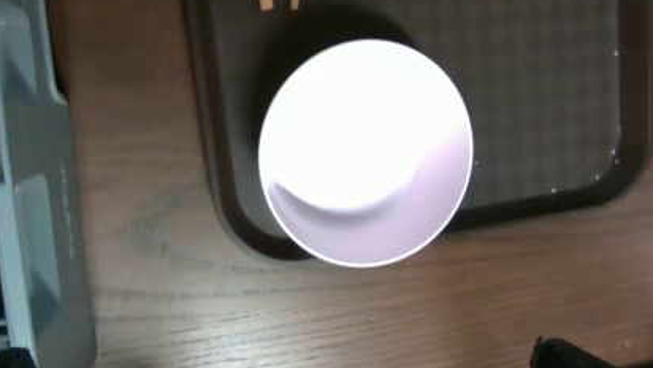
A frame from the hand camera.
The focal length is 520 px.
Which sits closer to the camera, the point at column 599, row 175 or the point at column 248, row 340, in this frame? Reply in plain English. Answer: Between the point at column 599, row 175 and the point at column 248, row 340, the lens is nearest to the point at column 248, row 340.
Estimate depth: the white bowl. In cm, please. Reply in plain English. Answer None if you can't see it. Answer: From the viewpoint of this photo, the white bowl is 31.8 centimetres away.
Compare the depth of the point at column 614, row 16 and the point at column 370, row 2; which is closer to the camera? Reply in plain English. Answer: Between the point at column 370, row 2 and the point at column 614, row 16, the nearer to the camera turns out to be the point at column 370, row 2.
